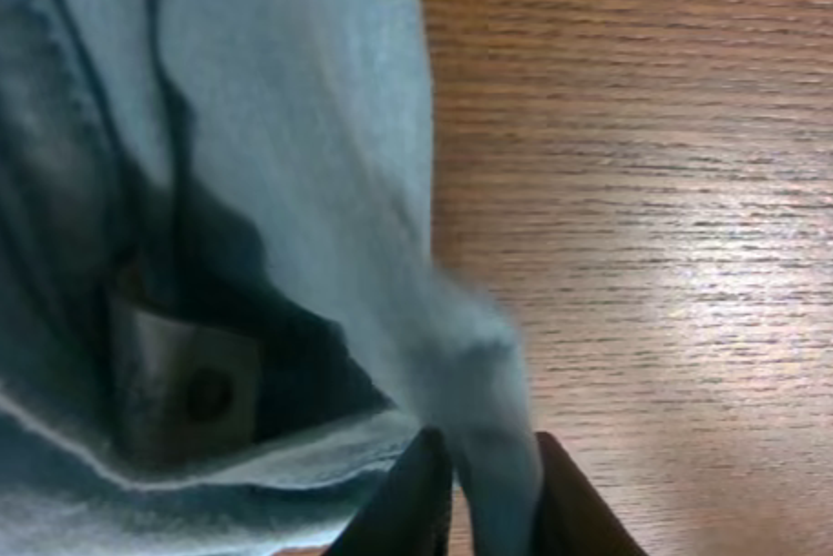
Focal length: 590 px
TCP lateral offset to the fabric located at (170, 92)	Left by 0.046 m
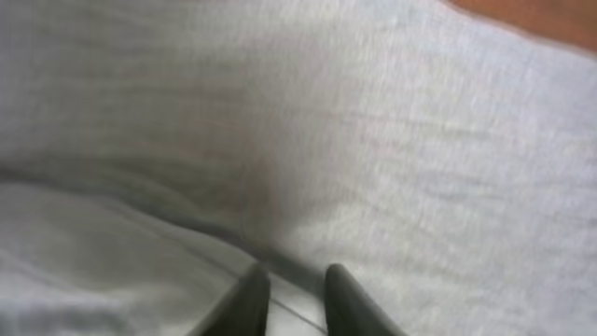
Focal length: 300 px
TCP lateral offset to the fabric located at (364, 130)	Right by 0.036 m
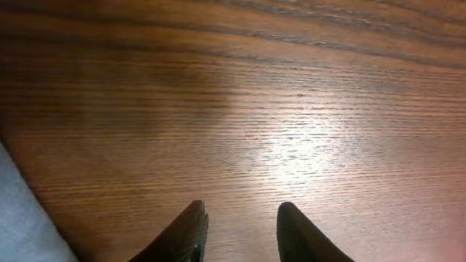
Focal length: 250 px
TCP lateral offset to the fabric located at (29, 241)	Left by 0.098 m
